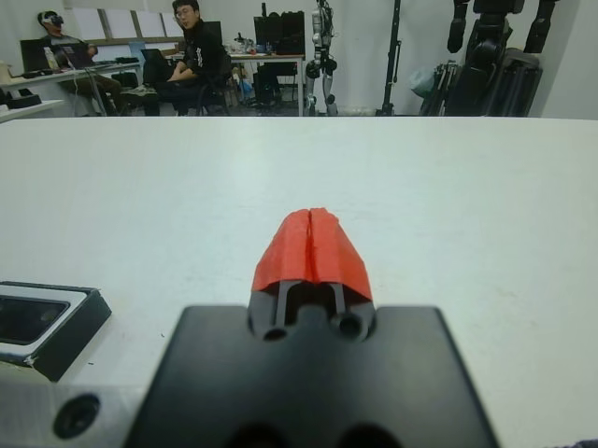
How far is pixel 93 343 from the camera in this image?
5.77 inches

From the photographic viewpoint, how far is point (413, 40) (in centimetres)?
221.1

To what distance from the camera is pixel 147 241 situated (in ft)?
0.742

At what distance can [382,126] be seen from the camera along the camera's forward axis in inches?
20.39

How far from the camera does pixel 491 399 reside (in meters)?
0.120

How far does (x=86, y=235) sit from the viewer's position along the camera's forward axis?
0.766ft

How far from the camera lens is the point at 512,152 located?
38.1 centimetres

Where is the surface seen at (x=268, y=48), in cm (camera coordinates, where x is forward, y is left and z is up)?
(253.7, 36.2, 176.8)

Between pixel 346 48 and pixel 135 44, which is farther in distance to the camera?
pixel 135 44

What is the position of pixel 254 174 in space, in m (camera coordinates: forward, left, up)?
(0.343, 0.066, 0.083)

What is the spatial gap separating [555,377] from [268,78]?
3250mm

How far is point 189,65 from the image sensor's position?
1.982 m

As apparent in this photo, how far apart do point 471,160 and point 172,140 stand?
18.15 inches

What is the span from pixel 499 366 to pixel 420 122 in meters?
0.504

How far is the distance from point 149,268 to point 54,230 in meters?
0.121

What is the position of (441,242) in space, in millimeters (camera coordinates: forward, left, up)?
(216, -103, 0)

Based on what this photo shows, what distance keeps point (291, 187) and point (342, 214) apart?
0.080 meters

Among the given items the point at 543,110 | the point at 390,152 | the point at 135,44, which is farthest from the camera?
the point at 135,44

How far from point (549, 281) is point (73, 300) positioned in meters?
0.282

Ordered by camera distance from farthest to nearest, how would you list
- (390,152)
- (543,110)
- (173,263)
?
(543,110) > (390,152) > (173,263)

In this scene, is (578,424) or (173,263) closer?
(578,424)

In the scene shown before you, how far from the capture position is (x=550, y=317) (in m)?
0.155

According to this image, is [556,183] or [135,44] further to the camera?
[135,44]
